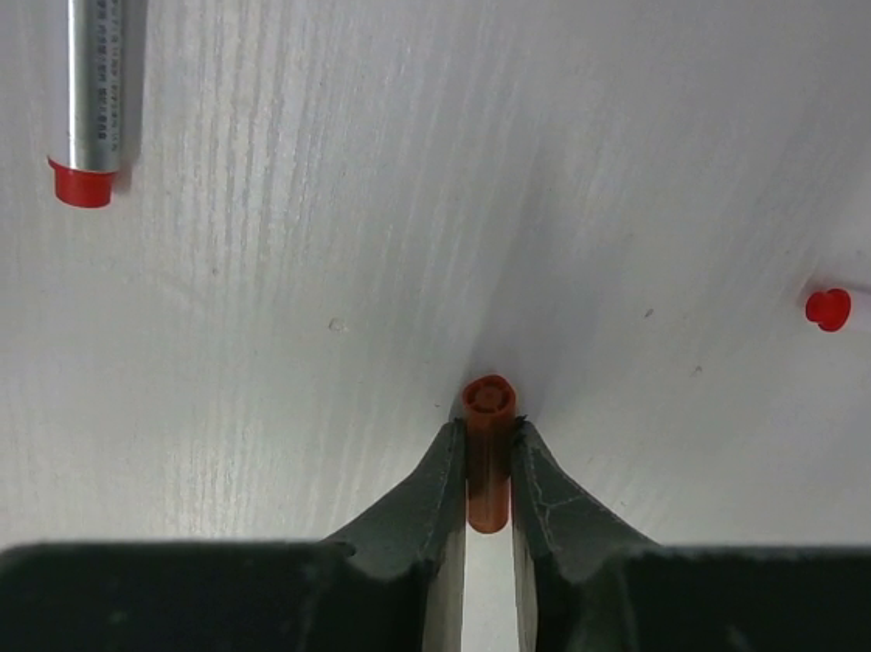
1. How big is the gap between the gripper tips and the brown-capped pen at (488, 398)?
Something like 1.3 centimeters.
